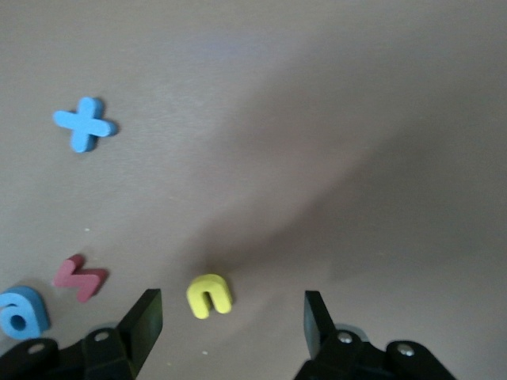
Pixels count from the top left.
Does a band rising from the image's bottom edge touch the red letter at 80,279 before it touches the blue cross at 85,124?
A) yes B) no
Answer: A
To separate the red letter at 80,279 from the gripper, is it good advice to move the red letter at 80,279 toward the camera image's left?
A) yes B) no
Answer: A
